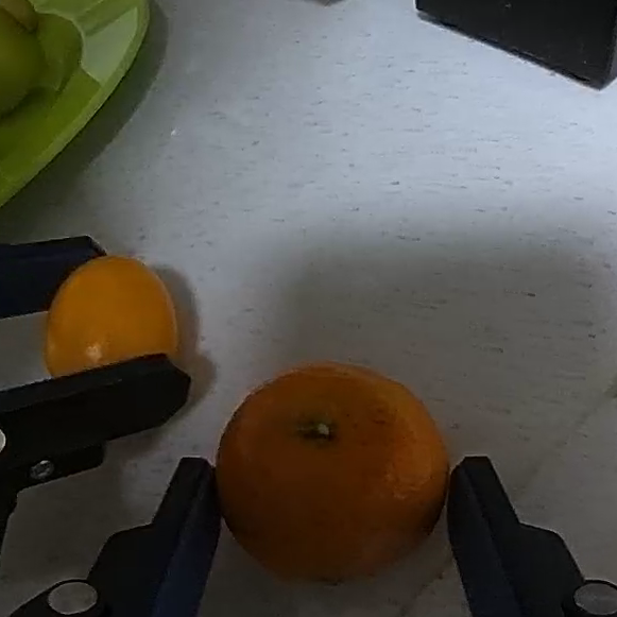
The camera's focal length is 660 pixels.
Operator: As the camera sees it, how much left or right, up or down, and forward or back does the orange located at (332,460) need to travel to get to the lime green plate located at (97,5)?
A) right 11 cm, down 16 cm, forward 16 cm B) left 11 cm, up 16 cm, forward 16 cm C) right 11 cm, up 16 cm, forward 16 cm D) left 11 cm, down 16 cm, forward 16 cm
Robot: B
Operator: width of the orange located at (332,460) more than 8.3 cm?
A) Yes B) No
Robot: B
